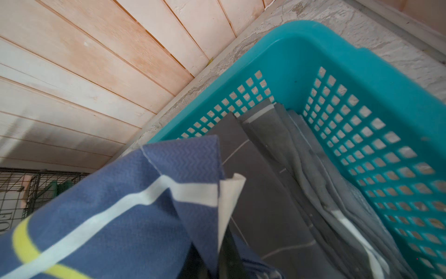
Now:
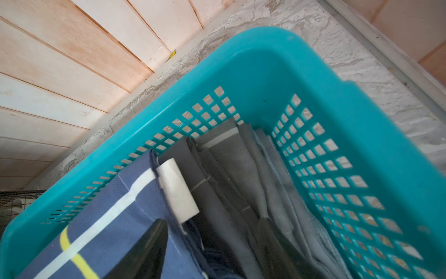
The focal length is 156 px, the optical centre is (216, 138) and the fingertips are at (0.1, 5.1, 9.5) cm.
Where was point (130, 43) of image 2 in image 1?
[178, 54]
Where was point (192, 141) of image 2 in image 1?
[235, 117]
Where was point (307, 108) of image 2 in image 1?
[331, 75]
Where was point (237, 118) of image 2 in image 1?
[272, 100]
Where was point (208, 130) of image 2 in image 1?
[247, 110]
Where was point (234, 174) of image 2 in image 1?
[271, 144]
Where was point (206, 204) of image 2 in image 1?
[247, 161]
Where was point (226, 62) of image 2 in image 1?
[264, 50]
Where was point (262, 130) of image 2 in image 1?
[294, 111]
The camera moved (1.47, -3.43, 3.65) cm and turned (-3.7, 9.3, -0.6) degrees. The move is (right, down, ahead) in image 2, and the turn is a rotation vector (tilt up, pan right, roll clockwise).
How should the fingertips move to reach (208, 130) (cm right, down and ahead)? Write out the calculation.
In image 1: (247, 110)
Lens distortion: small, but non-square pixels can throw off triangulation
Depth by eye ~ 14.4 cm
Right of the camera = (x - centre x) * depth / focal length = (208 - 216) * 14.4 / 156 = -0.7 cm
Down from the camera = (y - centre y) * depth / focal length = (130 - 138) * 14.4 / 156 = -0.7 cm
From the fingertips = (right, down, depth) - fingertips = (-0.7, -0.7, 14.4) - (0.1, 5.1, 9.5) = (-0.8, -5.8, 4.9) cm
Between the fingers? no
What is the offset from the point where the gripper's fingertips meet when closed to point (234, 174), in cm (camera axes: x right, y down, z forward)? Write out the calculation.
In image 1: (271, 144)
Lens distortion: small
Corrected for the turn = (271, 144) rotated by (3.7, -9.3, 0.6) degrees = (244, 134)
Shift in y = 134 - 174 = -40 px
Pixels from centre = 134 - 138 = -4 px
Depth = (focal length * move down - pixels from centre * move ahead) / shift = (156 * (-3.43) - (-4) * 3.65) / (-40) = (-535.08 - (-14.6)) / (-40) = -520.48 / (-40) = 13.0 cm
Right of the camera ~ 1.5 cm
Down from the camera ~ 2.8 cm
From the fingertips = (right, down, depth) - fingertips = (1.5, 2.8, 13.0) - (0.1, 5.1, 9.5) = (1.4, -2.3, 3.5) cm
Between the fingers? no
